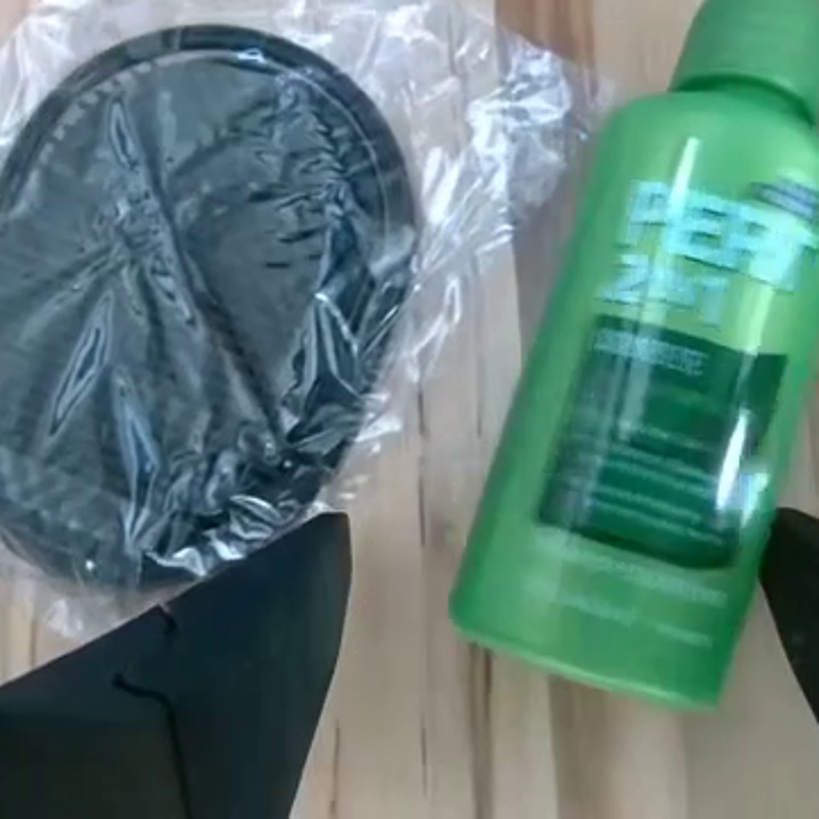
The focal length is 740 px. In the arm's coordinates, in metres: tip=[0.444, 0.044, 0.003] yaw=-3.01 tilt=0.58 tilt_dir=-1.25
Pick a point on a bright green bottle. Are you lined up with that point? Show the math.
Bright green bottle: at (669, 433)
Spot straight below the gripper: (572, 537)
Offset right in the image ≈ 0.014 m
Offset up in the image ≈ 0.012 m
Image right, in the arm's axes = (cos(yaw), sin(yaw)) = (cos(-3.01), sin(-3.01)) = (-0.991, -0.131)
Image up, in the arm's axes = (-sin(yaw), cos(yaw)) = (0.131, -0.991)
Move = offset right × image right + offset up × image up = 0.014 × (-0.991, -0.131) + 0.012 × (0.131, -0.991) = (-0.012, -0.014) m
New position = tip + move = (0.444, 0.044) + (-0.012, -0.014) = (0.432, 0.030) m
Distance to move = √((-0.012)² + (-0.014)²) = 0.018 m
Lined up (within 0.02 m)? 0.018 < 0.02, so yes
